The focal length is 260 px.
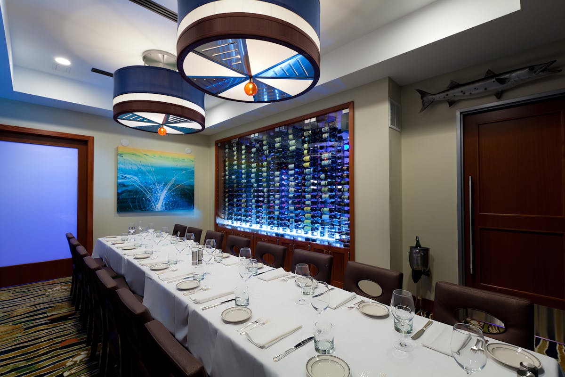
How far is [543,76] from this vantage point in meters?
2.33

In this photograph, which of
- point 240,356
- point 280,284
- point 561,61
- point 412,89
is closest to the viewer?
point 240,356

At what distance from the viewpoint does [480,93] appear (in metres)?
2.65

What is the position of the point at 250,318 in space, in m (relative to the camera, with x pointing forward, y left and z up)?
(1.33, 0.16, -0.67)

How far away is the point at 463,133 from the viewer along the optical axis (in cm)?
282

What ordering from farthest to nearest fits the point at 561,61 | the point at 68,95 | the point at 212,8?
the point at 68,95 → the point at 561,61 → the point at 212,8

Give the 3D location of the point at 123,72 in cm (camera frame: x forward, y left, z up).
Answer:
(249, 153, 112)

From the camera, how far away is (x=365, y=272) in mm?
1931

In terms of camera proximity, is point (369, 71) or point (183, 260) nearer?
point (183, 260)

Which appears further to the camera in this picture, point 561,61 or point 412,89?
point 412,89

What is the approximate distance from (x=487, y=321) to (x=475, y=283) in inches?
14.2

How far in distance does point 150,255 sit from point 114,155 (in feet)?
9.72

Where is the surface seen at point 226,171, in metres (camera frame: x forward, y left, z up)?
(5.55, 1.20, 0.36)

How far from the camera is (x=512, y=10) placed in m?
1.96

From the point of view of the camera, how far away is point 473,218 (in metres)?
2.77

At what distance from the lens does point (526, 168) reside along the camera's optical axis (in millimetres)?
2490

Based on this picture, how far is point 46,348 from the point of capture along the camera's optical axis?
2312 millimetres

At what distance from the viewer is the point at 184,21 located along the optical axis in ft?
4.73

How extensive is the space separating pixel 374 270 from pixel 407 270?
160 cm

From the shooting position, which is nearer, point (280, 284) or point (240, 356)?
point (240, 356)

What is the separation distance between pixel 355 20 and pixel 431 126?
1.46m

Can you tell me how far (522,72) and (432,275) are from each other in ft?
7.25

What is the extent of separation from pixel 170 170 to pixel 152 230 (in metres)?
1.75
